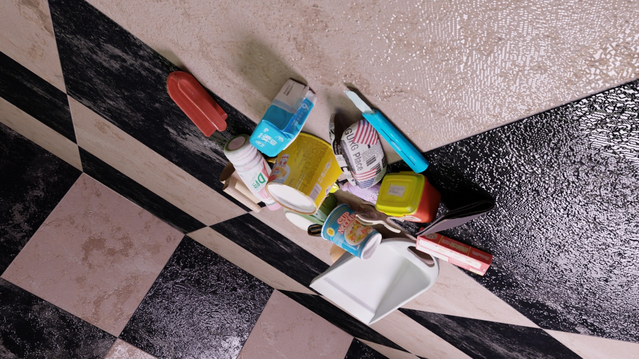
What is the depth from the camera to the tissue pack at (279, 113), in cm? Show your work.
Edge pixels: (305, 85), (263, 153)
True size across the view ≈ 13.2 cm
Size in the image = √((305 − 263)² + (153 − 85)²) = 80 px
Focal length ≈ 460 px
Depth = focal length × true size ÷ size in the image = 460 × 13.2 ÷ 80 = 75.9 cm
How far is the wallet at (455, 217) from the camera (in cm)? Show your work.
Edge pixels: (416, 233), (495, 203)
True size across the view ≈ 14.4 cm
Size in the image = √((495 − 416)² + (233 − 203)²) = 85 px
Depth = focal length × true size ÷ size in the image = 460 × 14.4 ÷ 85 = 77.9 cm
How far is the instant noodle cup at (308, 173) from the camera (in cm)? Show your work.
Edge pixels: (324, 140), (282, 206)
True size across the view ≈ 15.1 cm
Size in the image = √((324 − 282)² + (206 − 140)²) = 78 px
Depth = focal length × true size ÷ size in the image = 460 × 15.1 ÷ 78 = 89.1 cm
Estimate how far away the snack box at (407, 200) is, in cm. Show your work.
Edge pixels: (377, 197), (440, 196)
True size across the view ≈ 11.0 cm
Size in the image = √((440 − 377)² + (197 − 196)²) = 63 px
Depth = focal length × true size ÷ size in the image = 460 × 11.0 ÷ 63 = 80.3 cm
